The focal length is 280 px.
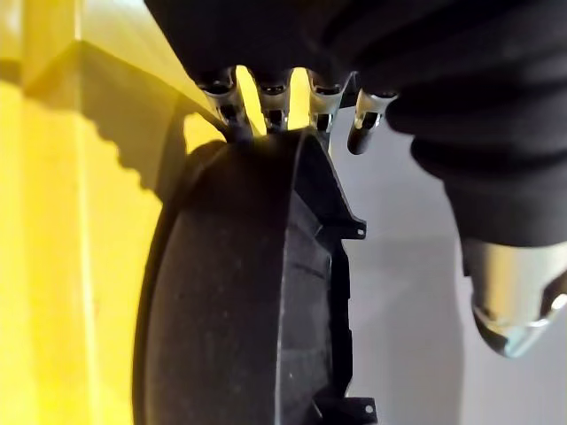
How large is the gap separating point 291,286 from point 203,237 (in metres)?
0.063

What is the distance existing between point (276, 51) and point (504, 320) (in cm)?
15.9

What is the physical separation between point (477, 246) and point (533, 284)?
32 millimetres

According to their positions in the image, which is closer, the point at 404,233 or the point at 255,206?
the point at 255,206

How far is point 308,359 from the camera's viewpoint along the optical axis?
0.488ft

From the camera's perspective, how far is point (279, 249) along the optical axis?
8.3cm

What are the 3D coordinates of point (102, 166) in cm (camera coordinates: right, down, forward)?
(-6.7, -2.3, 10.0)

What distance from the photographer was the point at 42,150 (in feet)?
0.283

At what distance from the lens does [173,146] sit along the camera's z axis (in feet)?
0.418

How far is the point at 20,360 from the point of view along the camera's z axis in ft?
0.264

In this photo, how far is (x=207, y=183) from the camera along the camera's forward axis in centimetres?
10.8

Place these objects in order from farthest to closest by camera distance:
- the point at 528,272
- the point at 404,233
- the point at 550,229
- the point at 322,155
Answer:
the point at 404,233 → the point at 322,155 → the point at 528,272 → the point at 550,229

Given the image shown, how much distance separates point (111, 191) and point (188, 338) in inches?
2.43

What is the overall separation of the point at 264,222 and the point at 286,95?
0.212 feet

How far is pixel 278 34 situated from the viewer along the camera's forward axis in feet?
0.201

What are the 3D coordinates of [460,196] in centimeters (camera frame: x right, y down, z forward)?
(4.8, -0.9, 7.8)

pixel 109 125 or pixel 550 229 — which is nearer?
pixel 550 229

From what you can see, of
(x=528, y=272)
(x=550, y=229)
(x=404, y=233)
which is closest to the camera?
(x=550, y=229)

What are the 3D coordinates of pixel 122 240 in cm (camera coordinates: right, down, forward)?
(-6.3, 0.5, 10.5)

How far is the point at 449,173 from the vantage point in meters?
0.073

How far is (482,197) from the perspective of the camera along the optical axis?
73 millimetres

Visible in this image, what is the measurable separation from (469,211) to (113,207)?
12.0 centimetres

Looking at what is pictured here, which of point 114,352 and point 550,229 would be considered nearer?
point 550,229
